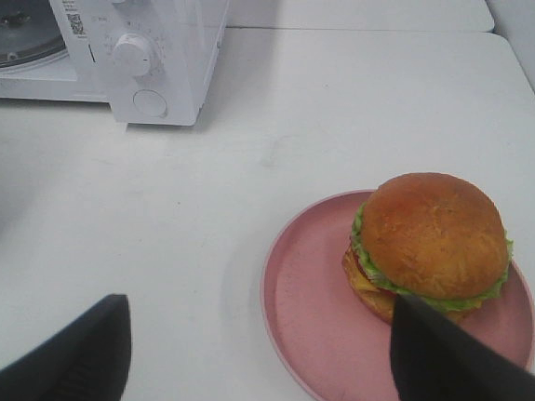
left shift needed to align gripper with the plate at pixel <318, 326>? no
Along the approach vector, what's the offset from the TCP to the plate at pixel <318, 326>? 21 cm
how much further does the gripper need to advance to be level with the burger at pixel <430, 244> 18 cm
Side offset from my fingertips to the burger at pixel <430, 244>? right: 11 cm
